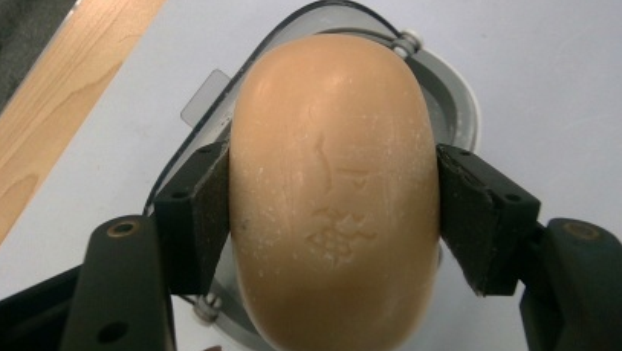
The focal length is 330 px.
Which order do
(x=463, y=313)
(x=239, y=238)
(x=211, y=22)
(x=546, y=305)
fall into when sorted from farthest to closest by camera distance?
1. (x=211, y=22)
2. (x=463, y=313)
3. (x=239, y=238)
4. (x=546, y=305)

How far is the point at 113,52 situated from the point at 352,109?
19.3 cm

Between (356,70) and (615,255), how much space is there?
0.212ft

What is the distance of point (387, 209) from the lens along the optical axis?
79 mm

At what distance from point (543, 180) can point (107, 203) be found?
22.4 centimetres

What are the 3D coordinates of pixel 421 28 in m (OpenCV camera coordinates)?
(0.058, -0.078, 0.174)

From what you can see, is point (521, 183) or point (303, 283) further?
point (521, 183)

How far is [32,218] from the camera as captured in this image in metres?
0.18

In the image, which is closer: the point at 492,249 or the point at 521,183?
the point at 492,249

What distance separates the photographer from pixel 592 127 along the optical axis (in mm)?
163

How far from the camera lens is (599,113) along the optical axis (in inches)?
6.43

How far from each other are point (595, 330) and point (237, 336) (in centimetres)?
8.6

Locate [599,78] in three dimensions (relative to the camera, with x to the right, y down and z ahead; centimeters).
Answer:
(14.5, -4.9, 16.5)

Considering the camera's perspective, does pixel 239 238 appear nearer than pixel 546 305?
No

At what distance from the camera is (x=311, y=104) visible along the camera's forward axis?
0.08 meters

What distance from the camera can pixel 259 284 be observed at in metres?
0.08

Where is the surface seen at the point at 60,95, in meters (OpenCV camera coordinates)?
(-0.159, -0.051, 0.208)

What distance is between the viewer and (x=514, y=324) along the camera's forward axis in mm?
157

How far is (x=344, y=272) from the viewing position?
78 millimetres

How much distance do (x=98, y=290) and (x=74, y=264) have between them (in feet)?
0.50

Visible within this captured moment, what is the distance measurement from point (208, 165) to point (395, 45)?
8.3 centimetres

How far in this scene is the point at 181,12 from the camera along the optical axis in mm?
184

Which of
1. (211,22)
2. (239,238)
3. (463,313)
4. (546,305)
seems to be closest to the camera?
(546,305)
